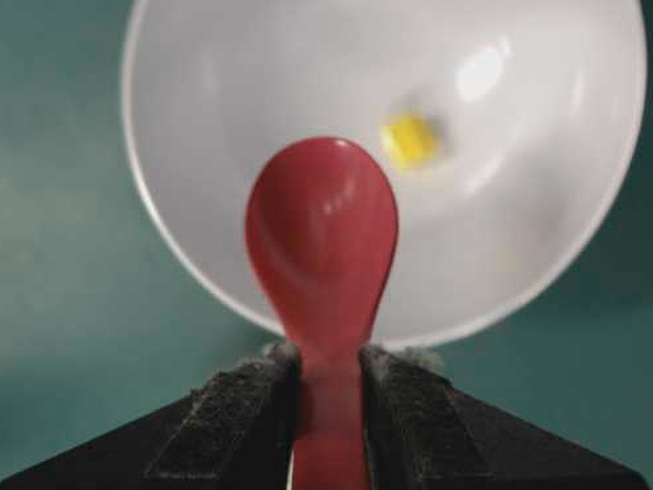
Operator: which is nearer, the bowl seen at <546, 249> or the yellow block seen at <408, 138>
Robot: the bowl
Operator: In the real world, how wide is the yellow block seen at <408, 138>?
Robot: approximately 1.7 centimeters
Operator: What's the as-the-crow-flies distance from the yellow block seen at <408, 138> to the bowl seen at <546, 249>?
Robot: approximately 7.2 centimeters
